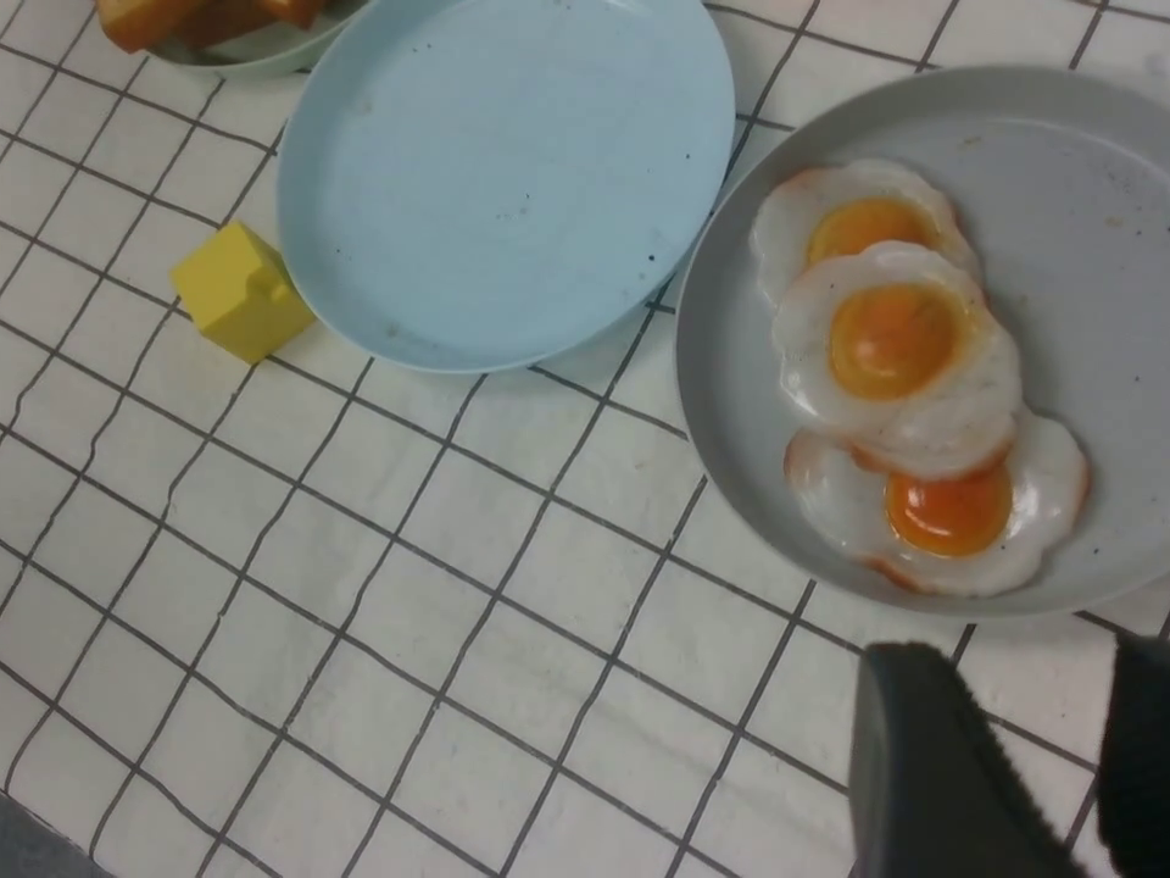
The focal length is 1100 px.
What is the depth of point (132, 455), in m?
0.46
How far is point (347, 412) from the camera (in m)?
0.43
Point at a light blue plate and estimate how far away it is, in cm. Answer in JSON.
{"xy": [505, 150], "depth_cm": 44.4}
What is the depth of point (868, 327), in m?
0.35
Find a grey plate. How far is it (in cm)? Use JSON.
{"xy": [1123, 223], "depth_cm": 35.8}
